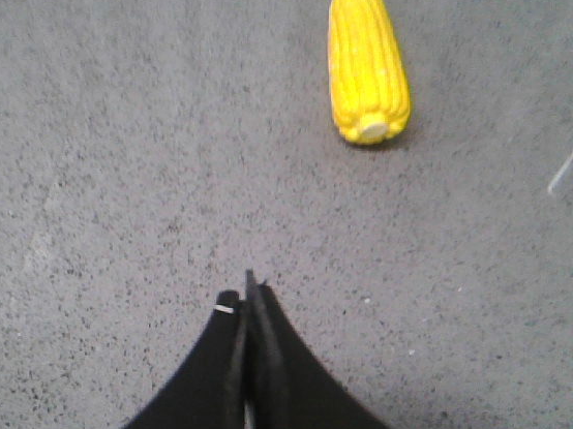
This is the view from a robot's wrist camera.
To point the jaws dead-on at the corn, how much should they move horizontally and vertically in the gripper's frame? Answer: 3.1 in to the right, 0.6 in up.
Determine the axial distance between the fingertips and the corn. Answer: 8.9 in.
